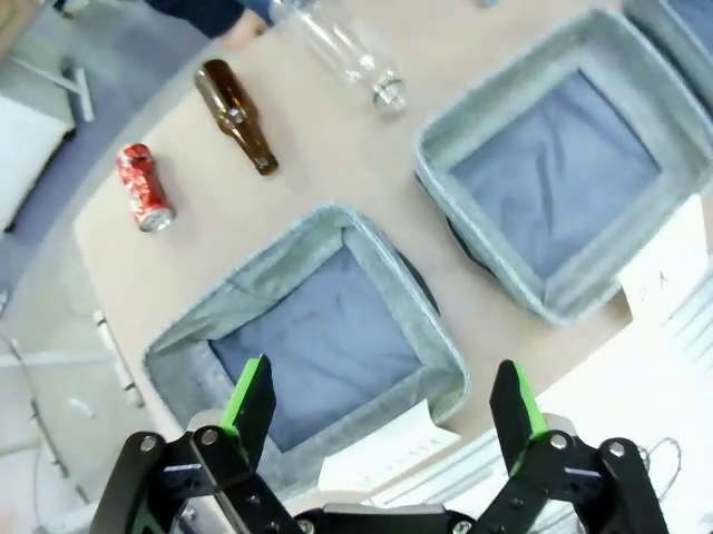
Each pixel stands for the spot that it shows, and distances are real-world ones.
dist the spot at pixel <369, 231> to the spot at pixel <435, 460> = 0.276 meters.
the spot at pixel <91, 105> distance to camera = 1.684 meters.
the red can depth (from camera) = 0.484 meters.
